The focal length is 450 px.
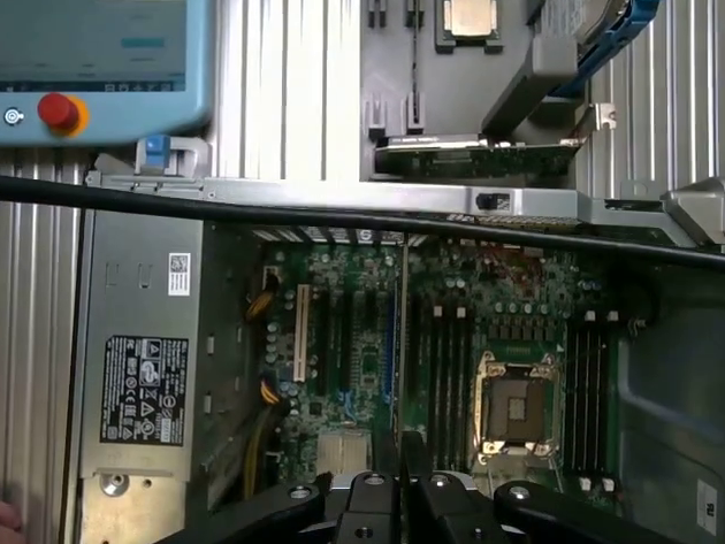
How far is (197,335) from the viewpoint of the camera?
0.881 feet

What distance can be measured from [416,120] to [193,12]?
0.224 meters

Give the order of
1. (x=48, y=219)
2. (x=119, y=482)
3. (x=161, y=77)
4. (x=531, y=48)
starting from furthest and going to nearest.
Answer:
(x=48, y=219) > (x=161, y=77) > (x=531, y=48) > (x=119, y=482)

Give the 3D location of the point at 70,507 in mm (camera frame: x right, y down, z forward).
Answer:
(-172, 140, 263)

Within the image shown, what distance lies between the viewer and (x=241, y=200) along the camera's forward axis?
0.268 meters

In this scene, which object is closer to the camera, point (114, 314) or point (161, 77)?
point (114, 314)

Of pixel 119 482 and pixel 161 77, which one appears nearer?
pixel 119 482

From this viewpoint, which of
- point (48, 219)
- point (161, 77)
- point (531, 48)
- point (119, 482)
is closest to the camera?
point (119, 482)

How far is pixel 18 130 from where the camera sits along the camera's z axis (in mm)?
407

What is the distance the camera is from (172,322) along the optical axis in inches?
10.55

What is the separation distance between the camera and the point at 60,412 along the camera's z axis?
0.419 meters

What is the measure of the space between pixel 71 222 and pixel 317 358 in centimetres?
27.6

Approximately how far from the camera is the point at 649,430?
0.363m

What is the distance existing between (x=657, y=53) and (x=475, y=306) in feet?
1.025

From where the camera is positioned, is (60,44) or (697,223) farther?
(60,44)

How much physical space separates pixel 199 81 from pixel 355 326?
10.33 inches

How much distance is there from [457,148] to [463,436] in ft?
0.824

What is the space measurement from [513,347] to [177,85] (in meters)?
0.389

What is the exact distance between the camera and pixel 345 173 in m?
0.438

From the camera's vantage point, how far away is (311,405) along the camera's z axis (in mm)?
410

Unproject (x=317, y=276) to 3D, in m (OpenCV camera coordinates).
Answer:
(-0.042, 0.004, 0.416)

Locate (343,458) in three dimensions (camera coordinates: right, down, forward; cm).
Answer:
(-1.7, 16.6, 40.1)

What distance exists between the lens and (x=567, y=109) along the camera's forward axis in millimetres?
411
